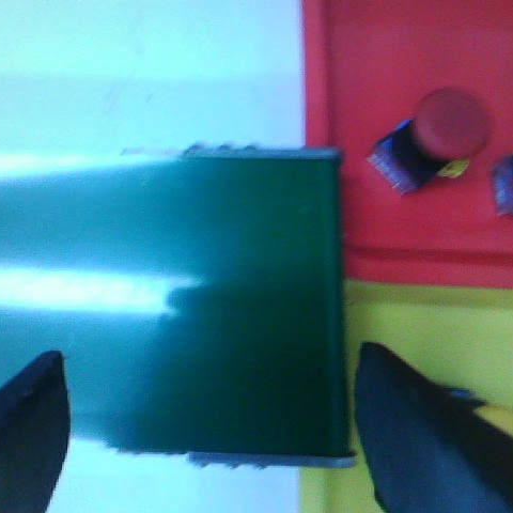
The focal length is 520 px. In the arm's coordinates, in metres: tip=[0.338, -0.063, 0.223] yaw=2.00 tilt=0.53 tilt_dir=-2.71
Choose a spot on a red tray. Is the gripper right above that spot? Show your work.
Red tray: at (377, 56)
Spot straight below the gripper: (222, 360)
Error right in the picture ≈ 0.105 m
Error up in the picture ≈ 0.188 m
Picture right, in the arm's axes = (cos(yaw), sin(yaw)) = (cos(2.00), sin(2.00)) = (-0.416, 0.909)
Picture up, in the arm's axes = (-sin(yaw), cos(yaw)) = (-0.909, -0.416)
Move = error right × picture right + error up × picture up = 0.105 × (-0.416, 0.909) + 0.188 × (-0.909, -0.416) = (-0.215, 0.017) m
Target = tip + move = (0.338, -0.063) + (-0.215, 0.017) = (0.123, -0.046) m
Distance to move = √((-0.215)² + 0.017²) = 0.216 m
Lined up (within 0.02 m)? 0.216 ≥ 0.02, so no
